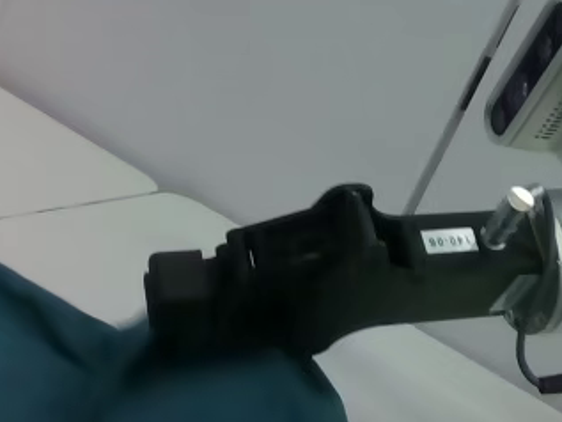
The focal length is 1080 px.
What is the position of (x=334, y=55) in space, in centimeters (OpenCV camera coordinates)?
(3.9, -11.5, 79.7)

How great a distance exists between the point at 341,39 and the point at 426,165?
11.2 centimetres

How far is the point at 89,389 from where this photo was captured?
49.1 centimetres

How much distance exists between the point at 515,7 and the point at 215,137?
0.252 metres

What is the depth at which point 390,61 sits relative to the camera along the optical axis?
78.0cm

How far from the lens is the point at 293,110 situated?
81.8 centimetres

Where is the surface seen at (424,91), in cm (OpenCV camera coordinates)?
(10.3, -8.6, 77.4)

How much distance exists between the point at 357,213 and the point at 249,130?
1.395 feet

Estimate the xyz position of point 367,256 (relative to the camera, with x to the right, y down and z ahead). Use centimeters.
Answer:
(3.3, 1.7, 41.1)

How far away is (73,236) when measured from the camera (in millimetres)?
680

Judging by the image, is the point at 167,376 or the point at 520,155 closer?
the point at 167,376

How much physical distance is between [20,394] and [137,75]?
0.442 metres

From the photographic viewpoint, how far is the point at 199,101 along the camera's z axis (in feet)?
2.783

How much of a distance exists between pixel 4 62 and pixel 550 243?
1.984ft

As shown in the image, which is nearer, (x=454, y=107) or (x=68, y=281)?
(x=68, y=281)

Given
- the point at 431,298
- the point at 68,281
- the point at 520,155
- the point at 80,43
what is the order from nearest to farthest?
the point at 431,298 < the point at 68,281 < the point at 520,155 < the point at 80,43

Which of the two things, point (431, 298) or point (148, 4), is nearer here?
point (431, 298)

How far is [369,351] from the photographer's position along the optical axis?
719 mm

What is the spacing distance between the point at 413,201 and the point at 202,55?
0.201 m

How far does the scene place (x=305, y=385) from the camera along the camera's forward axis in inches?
18.13

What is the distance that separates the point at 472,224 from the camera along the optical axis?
0.439 metres

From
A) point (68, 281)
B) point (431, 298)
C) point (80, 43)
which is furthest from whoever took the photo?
point (80, 43)

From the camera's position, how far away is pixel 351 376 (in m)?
0.666
